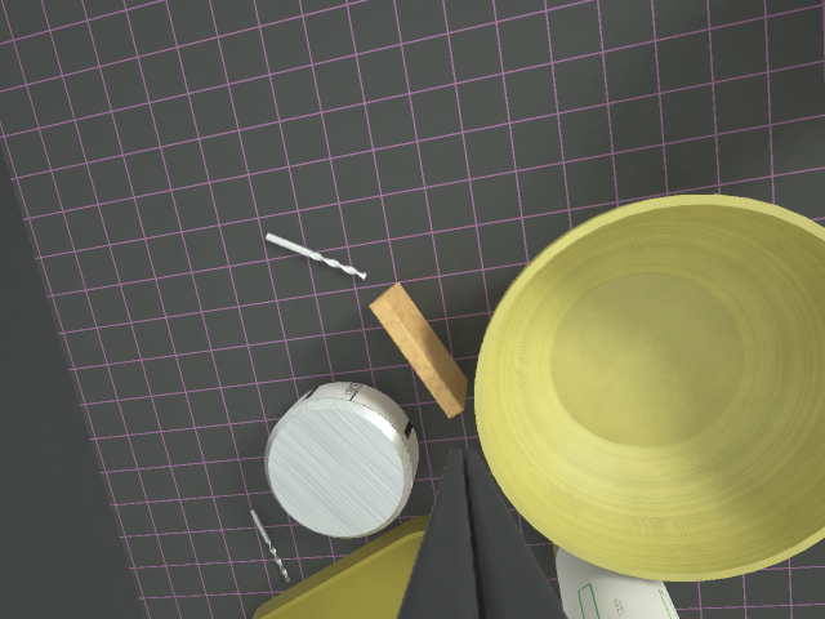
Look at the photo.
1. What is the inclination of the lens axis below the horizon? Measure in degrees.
~75 deg.
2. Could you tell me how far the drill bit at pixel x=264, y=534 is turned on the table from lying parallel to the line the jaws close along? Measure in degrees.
~66 deg.
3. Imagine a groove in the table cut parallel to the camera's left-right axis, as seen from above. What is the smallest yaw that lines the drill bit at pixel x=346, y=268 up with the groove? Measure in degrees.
~21 deg.
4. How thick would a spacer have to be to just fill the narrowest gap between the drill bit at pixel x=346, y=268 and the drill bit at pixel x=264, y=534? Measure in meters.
~0.169 m.
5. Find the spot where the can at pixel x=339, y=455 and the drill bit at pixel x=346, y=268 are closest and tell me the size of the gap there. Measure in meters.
~0.061 m.
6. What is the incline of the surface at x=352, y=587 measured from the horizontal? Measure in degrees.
~0 deg.
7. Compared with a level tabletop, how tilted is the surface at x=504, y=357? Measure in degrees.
~52 deg.
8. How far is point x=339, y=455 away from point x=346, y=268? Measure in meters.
~0.103 m.
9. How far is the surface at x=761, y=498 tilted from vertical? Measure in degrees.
~27 deg.
